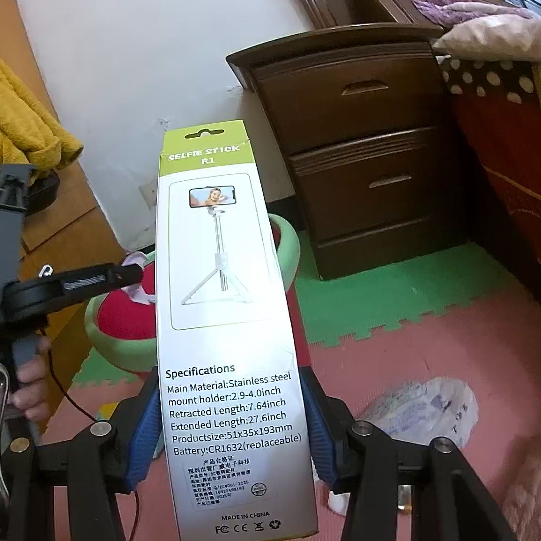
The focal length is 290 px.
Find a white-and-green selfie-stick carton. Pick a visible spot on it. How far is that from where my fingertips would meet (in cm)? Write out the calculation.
Where the fingertips would meet: pixel (236, 377), depth ≈ 12.9 cm
White-and-green selfie-stick carton: pixel (232, 405), depth ≈ 9.6 cm
Forward = object depth - fingertip depth = 9.6 - 12.9 = -3.3 cm
Right of the fingertips ≈ -0.2 cm
Down from the fingertips ≈ 0.1 cm
Total distance = √(forward² + right² + down²) = √((-3.3)² + (-0.2)² + 0.1²) = 3.3 cm
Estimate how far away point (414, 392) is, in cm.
27.4
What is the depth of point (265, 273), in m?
0.112
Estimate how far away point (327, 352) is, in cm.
47.1
